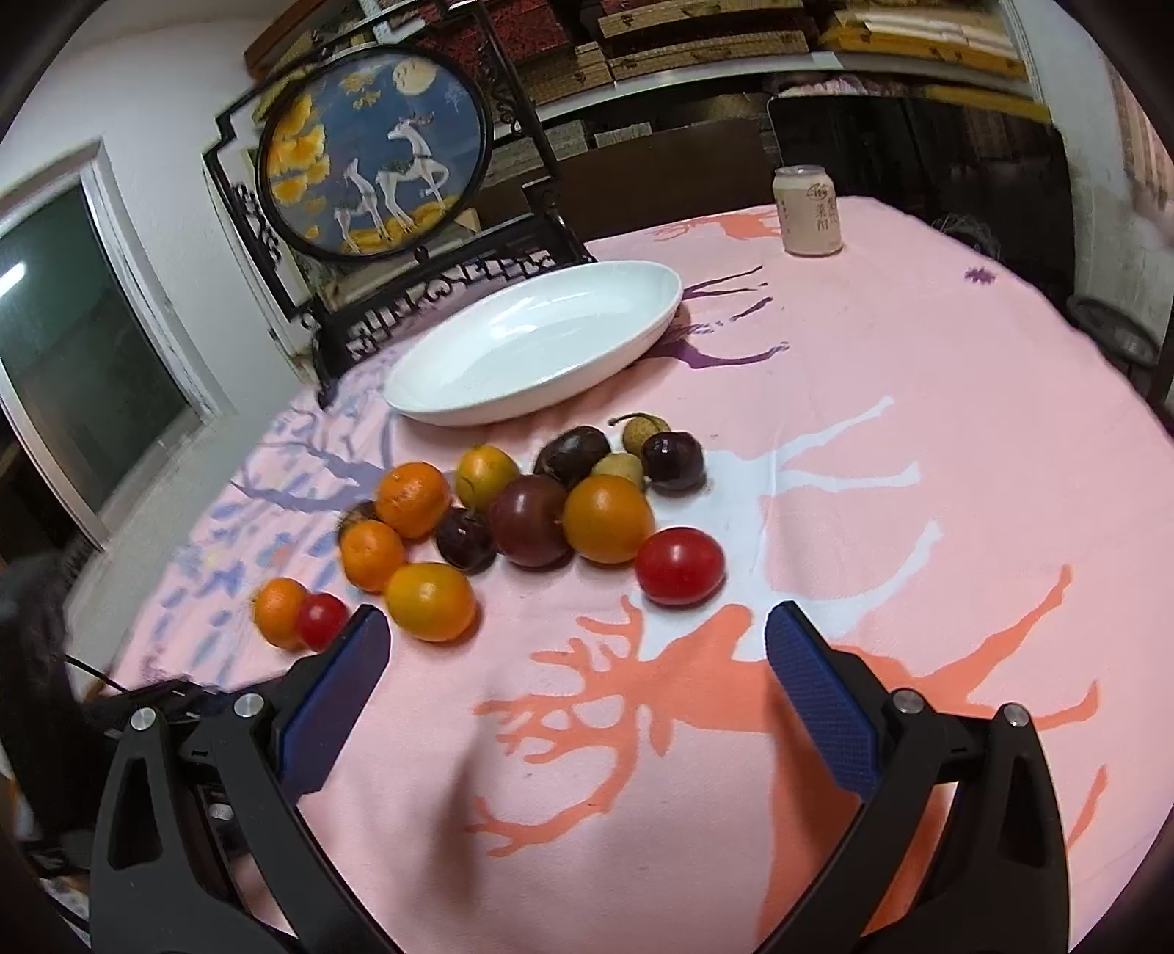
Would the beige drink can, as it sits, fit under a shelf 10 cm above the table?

Yes

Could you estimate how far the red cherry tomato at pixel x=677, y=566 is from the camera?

~15.4 cm

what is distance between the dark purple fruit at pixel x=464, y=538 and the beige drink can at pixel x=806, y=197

~41.6 cm

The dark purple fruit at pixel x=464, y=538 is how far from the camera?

~20.2 cm

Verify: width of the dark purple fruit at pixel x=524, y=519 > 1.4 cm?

Yes

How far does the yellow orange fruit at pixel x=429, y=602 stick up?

~2.8 cm

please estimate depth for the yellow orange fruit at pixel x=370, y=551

~21.4 cm

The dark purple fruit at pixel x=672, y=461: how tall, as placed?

~2.2 cm

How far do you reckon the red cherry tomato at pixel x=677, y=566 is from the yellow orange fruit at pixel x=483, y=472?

~11.1 cm

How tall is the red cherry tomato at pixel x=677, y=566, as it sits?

~2.1 cm

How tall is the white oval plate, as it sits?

~3.7 cm

